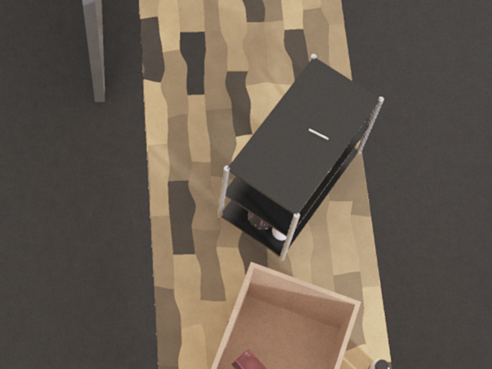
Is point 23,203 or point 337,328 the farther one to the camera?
point 23,203

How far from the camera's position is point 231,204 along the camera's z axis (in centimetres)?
260.2

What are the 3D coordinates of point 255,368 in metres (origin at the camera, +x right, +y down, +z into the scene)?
(0.021, 0.409, 2.312)

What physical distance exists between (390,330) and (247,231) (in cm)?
86.7

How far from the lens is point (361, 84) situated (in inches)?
140.41

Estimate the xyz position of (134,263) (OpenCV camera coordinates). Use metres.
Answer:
(-0.350, 0.247, 3.259)

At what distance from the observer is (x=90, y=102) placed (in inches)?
136.23

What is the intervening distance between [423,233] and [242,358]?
4.040ft

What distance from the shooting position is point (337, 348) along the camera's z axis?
7.719 ft

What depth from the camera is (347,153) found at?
8.268 feet

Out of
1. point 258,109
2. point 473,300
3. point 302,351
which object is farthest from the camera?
point 473,300

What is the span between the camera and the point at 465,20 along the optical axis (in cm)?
369.8

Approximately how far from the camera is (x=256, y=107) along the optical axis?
2722 mm

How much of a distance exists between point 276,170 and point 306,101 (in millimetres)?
190

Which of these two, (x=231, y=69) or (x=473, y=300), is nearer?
(x=231, y=69)

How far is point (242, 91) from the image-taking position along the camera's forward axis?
2737mm

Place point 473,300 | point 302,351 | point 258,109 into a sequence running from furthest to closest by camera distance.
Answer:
point 473,300 > point 258,109 > point 302,351

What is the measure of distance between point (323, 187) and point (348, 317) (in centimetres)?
32.2

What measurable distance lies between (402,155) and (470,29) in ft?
1.868

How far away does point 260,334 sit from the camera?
2487 mm

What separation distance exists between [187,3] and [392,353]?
4.084 feet

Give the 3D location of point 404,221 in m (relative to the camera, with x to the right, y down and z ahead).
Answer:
(0.517, 0.119, 3.384)
